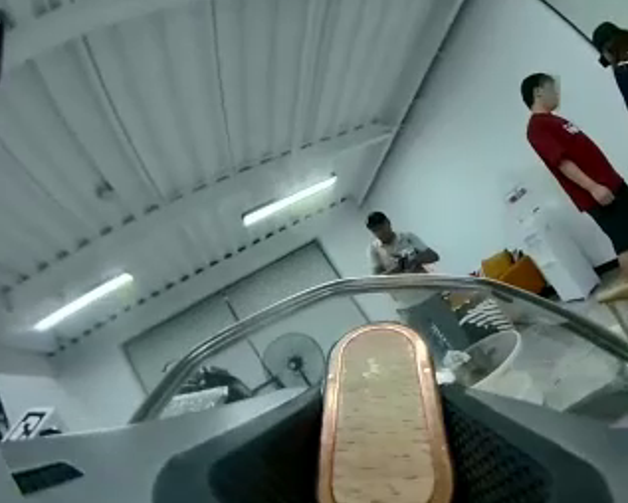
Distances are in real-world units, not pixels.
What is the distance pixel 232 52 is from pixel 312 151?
59.10 inches

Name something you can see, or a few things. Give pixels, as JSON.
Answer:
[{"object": "handle", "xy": [383, 434]}]

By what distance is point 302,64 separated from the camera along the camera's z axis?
2.073 meters

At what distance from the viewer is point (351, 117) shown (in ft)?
10.314

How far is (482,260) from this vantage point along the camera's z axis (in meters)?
3.236

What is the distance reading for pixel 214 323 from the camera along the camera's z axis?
14.153 ft

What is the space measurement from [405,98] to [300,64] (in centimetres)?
141.6

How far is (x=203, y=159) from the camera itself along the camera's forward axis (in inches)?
101.70

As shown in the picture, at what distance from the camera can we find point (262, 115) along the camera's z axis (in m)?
2.490

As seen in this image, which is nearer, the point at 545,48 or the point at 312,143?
the point at 545,48

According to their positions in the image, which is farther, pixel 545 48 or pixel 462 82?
pixel 462 82

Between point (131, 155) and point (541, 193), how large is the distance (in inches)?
133.38

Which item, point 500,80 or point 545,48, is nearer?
point 545,48

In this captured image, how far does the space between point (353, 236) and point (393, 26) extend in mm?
3186

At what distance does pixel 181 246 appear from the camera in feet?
11.741

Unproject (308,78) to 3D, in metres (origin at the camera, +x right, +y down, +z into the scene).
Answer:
(-0.100, -1.428, 2.286)

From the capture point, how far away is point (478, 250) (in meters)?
3.224

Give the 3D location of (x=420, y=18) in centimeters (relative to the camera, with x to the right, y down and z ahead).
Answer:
(87.6, -216.2, 217.7)
